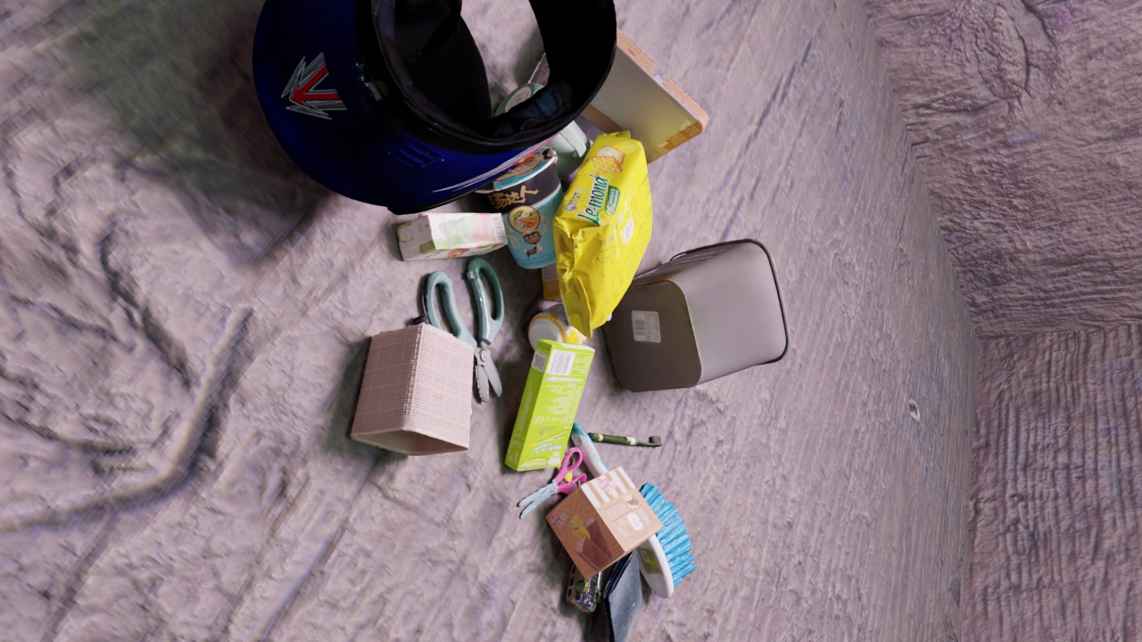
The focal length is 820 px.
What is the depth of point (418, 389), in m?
0.77
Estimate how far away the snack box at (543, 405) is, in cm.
98.3
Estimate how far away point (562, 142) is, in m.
0.98
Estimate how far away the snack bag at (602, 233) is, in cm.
101.2
